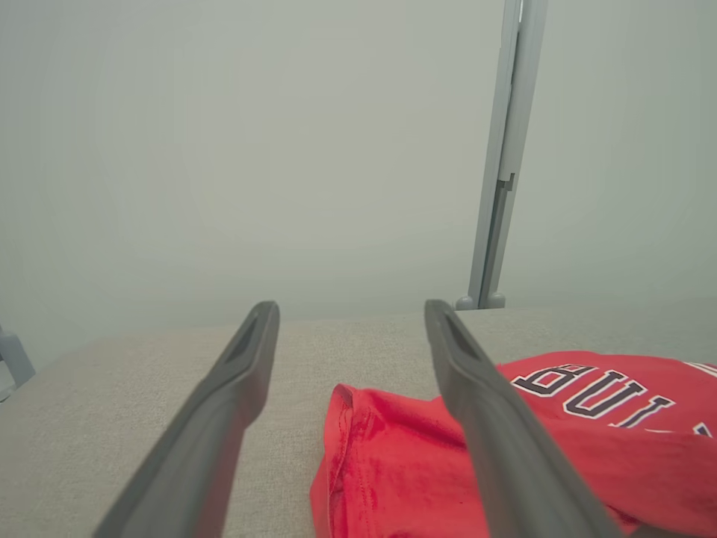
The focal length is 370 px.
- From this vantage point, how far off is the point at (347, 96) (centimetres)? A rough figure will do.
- 63 cm
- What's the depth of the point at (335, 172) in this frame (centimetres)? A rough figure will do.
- 67 cm
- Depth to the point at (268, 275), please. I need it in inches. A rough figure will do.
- 29 in
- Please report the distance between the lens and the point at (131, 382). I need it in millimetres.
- 367 mm
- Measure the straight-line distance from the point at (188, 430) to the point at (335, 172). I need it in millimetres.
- 644 mm
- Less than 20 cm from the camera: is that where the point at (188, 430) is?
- yes
